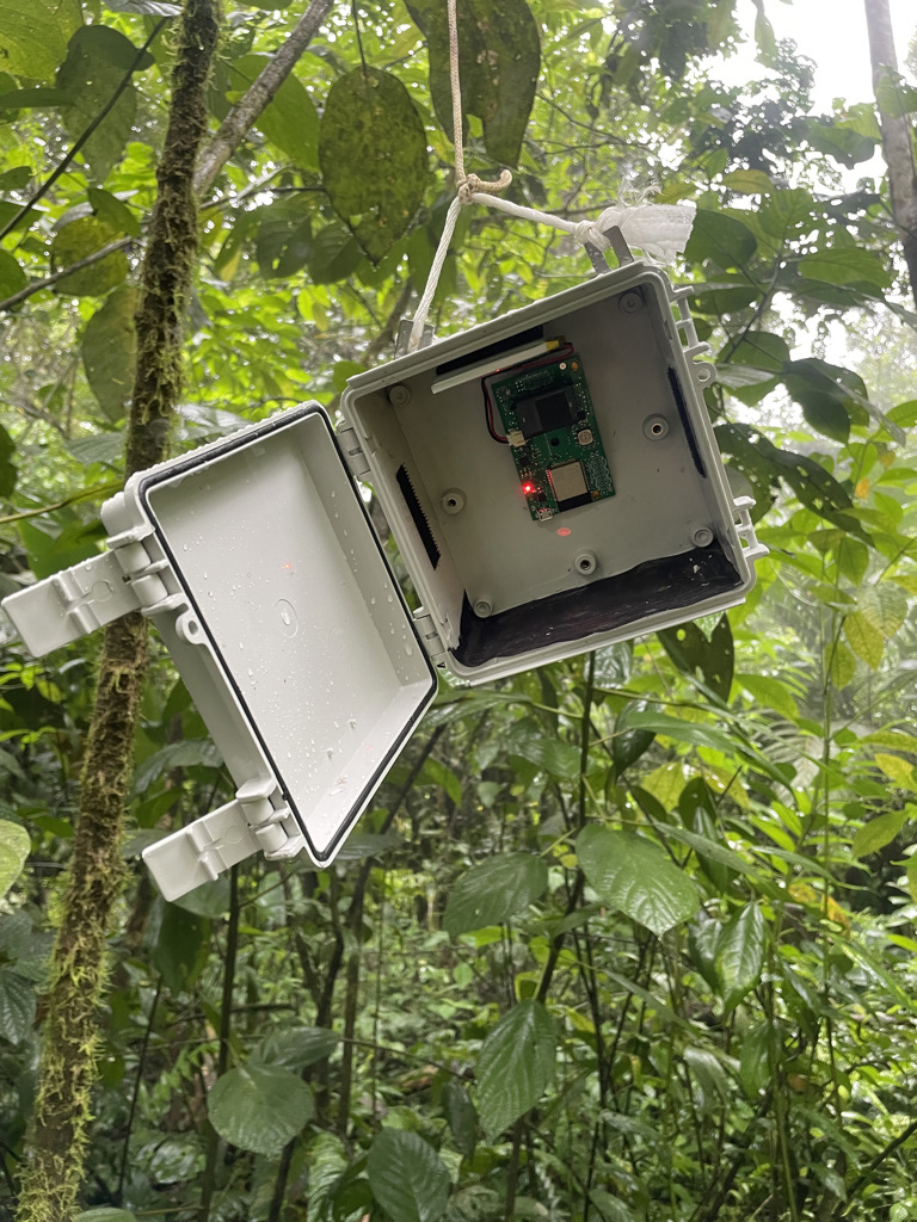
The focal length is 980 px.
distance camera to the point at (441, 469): 456 millimetres
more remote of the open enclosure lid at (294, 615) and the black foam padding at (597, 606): the black foam padding
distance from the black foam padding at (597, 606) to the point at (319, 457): 137 millimetres
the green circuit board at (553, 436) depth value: 430 millimetres
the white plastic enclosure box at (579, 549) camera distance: 452 millimetres
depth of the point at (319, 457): 410 millimetres
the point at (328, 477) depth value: 412 millimetres
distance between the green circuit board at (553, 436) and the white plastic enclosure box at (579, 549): 55 millimetres
